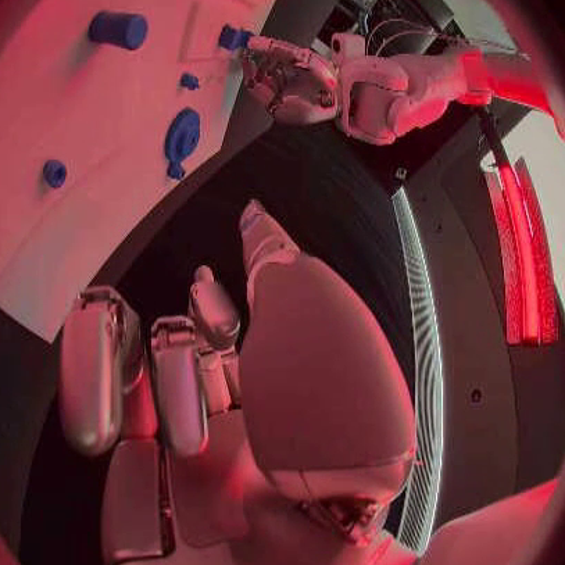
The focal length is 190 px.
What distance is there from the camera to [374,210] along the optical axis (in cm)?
160.3

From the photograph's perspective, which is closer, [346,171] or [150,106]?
[150,106]

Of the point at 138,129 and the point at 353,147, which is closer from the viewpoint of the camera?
the point at 138,129

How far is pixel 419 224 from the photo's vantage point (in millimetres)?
1596

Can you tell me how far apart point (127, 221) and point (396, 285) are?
1616 millimetres

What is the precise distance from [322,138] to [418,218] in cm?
116.0

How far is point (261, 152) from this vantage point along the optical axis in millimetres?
1059

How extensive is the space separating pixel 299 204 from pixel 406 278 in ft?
3.829

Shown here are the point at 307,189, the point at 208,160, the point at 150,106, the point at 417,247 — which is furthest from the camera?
the point at 417,247

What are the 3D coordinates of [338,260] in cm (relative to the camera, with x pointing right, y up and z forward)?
(32.0, 10.3, 105.8)

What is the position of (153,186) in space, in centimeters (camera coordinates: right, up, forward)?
(-16.9, 10.6, 20.0)

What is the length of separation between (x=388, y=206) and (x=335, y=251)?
1.320m

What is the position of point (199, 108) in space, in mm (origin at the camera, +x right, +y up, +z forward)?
(-107, 194, 199)

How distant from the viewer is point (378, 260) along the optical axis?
1.319 metres

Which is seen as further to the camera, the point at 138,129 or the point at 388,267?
the point at 388,267

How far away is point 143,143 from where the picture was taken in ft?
0.464

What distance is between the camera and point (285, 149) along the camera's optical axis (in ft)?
3.942

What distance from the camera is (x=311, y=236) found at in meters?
1.010

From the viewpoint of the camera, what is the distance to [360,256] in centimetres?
119.9

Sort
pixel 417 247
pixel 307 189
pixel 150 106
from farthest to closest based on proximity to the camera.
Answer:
1. pixel 417 247
2. pixel 307 189
3. pixel 150 106

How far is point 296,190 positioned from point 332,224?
0.917 ft

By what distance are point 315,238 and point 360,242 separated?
1.433 ft

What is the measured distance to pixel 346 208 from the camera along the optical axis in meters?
1.315
